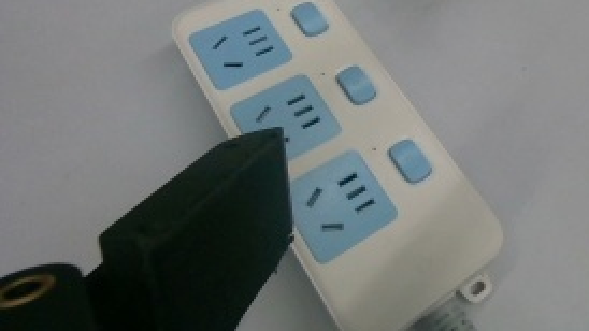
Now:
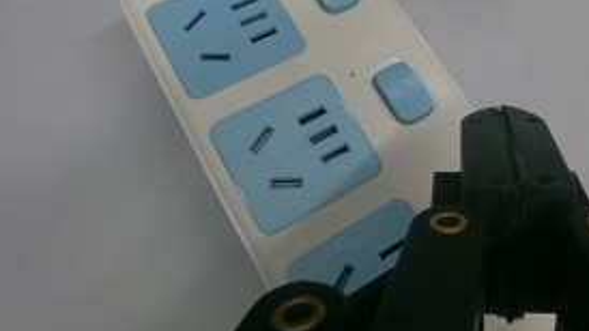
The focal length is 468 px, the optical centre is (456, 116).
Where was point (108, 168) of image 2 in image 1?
[157, 144]
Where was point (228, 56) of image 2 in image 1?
[241, 64]
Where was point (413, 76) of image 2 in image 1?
[363, 74]
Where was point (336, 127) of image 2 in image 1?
[311, 107]
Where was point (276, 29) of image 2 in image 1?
[272, 46]
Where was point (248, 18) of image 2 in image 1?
[254, 40]
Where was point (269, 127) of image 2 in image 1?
[268, 107]
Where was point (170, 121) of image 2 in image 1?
[199, 113]
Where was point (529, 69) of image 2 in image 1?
[455, 75]
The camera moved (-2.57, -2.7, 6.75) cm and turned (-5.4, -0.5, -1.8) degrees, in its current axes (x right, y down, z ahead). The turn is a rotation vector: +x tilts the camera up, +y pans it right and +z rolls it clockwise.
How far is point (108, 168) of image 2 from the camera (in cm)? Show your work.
Match in image 1: (157, 144)
Lens distortion: small
Corrected for the turn = (157, 144) rotated by (5.4, 0.5, 1.8) degrees = (163, 91)
Shift in y = 91 - 168 = -77 px
Pixels from centre = 91 - 116 = -25 px
Depth = (focal length · move down - pixels from centre · move ahead) / shift = (468 · (-2.7) - (-25) · 6.75) / (-77) = (-1263.6 - (-168.75)) / (-77) = -1094.85 / (-77) = 14.2 cm
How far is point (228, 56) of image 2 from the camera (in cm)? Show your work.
Match in image 1: (241, 64)
Lens distortion: small
Corrected for the turn = (241, 64) rotated by (5.4, 0.5, 1.8) degrees = (245, 12)
Shift in y = 12 - 56 = -44 px
Pixels from centre = 12 - 116 = -104 px
Depth = (focal length · move down - pixels from centre · move ahead) / shift = (468 · (-2.7) - (-104) · 6.75) / (-44) = (-1263.6 - (-702)) / (-44) = -561.6 / (-44) = 12.8 cm
